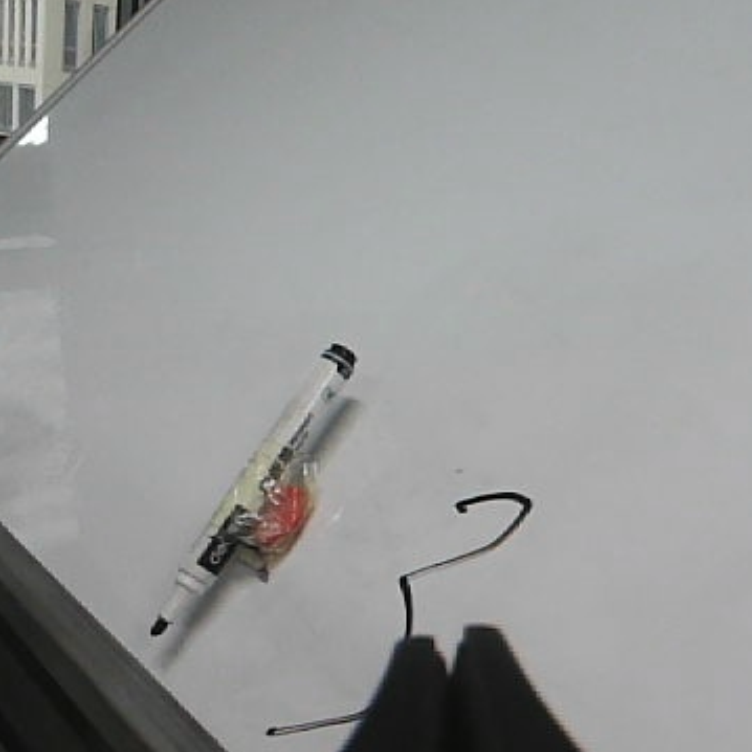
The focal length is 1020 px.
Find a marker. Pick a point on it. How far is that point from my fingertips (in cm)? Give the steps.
Where the fingertips would meet: pixel (460, 707), depth ≈ 11.7 cm
Marker: pixel (225, 535), depth ≈ 40.4 cm
Forward = object depth - fingertip depth = 40.4 - 11.7 = 28.7 cm
Right of the fingertips ≈ -9.1 cm
Down from the fingertips ≈ 1.0 cm
Straight-line distance = √(forward² + right² + down²) = √(28.7² + (-9.1)² + 1.0²) = 30.1 cm
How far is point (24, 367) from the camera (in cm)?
62.9
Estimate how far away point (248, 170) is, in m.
0.630
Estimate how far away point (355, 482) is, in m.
0.420
